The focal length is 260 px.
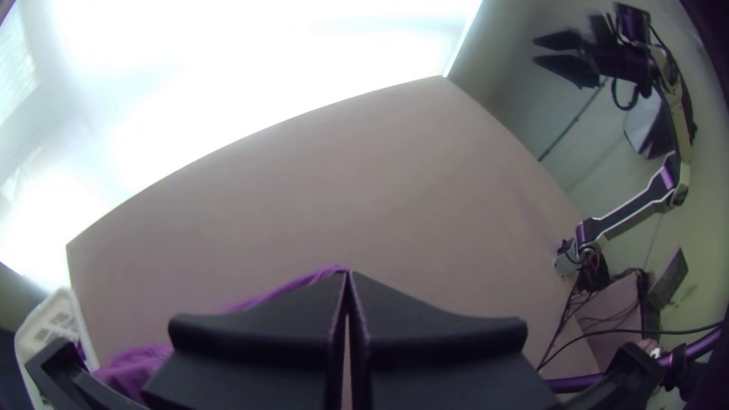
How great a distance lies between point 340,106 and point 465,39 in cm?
80.8

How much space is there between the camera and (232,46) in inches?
17.53

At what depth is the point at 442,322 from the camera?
0.157 ft

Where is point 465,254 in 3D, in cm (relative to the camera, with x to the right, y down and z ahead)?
(22.7, 8.5, 45.8)

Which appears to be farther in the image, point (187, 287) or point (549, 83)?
point (549, 83)

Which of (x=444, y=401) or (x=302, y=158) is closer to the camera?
(x=444, y=401)

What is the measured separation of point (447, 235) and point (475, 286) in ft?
0.369

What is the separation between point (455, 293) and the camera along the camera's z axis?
0.415 metres

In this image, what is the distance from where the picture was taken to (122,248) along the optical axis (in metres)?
0.343

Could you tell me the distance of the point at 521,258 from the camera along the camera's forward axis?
1.564 feet

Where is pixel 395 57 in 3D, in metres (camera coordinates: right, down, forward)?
(0.170, -0.528, 0.783)

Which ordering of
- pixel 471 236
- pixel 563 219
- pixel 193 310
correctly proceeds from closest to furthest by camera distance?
pixel 193 310 < pixel 471 236 < pixel 563 219

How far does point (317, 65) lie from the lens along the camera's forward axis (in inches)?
25.09

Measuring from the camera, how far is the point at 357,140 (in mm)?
559

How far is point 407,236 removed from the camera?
457mm

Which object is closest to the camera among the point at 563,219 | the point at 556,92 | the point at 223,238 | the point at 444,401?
the point at 444,401

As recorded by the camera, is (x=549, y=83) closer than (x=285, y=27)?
No

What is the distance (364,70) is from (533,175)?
0.624m

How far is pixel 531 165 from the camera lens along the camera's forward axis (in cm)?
66.0

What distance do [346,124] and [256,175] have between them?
242mm

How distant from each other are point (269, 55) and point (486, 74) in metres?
1.414

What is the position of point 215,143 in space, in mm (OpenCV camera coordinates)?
(-341, -173, 609)

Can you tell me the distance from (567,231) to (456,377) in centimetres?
81.0
